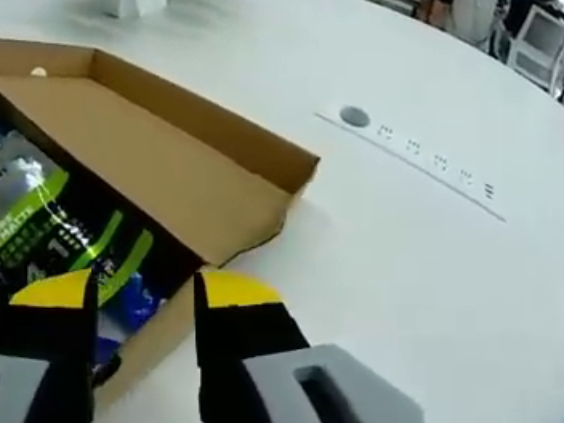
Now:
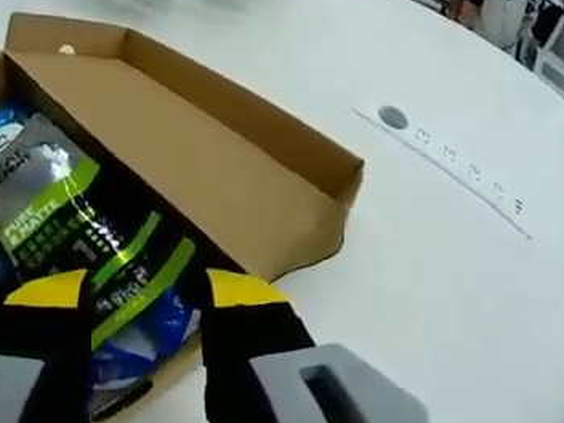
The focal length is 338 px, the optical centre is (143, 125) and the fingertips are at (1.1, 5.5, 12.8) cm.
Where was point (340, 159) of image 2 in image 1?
[297, 157]
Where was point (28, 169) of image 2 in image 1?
[5, 181]
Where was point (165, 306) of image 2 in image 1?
[135, 296]
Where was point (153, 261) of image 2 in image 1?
[118, 254]
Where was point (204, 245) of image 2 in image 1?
[162, 237]
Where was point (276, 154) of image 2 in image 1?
[236, 157]
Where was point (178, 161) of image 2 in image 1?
[141, 166]
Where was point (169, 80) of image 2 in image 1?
[135, 96]
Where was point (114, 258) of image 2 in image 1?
[84, 254]
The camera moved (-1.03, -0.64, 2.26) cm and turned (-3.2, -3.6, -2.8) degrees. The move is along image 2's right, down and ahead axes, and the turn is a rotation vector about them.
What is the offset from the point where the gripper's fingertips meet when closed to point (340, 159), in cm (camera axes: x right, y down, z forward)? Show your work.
Match in image 1: (297, 157)
Lens distortion: too large to triangulate
Depth by eye ≈ 23.3 cm
Right of the camera ≈ 15.5 cm
Down from the camera ≈ 2.7 cm
Offset = (right, down, depth) − fingertips = (15.5, 2.7, 23.3) − (1.1, 5.5, 12.8) = (14.4, -2.8, 10.5) cm
If I closed now, would that point be between the fingertips? no
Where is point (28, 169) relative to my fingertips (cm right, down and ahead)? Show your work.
Match in image 1: (5, 181)
Lens distortion: too large to triangulate
Depth by eye ≈ 21.7 cm
Right of the camera ≈ -7.8 cm
Down from the camera ≈ 2.9 cm
Offset = (right, down, depth) − fingertips = (-7.8, 2.9, 21.7) − (1.1, 5.5, 12.8) = (-8.9, -2.6, 8.9) cm
If I closed now, would that point be between the fingertips? no
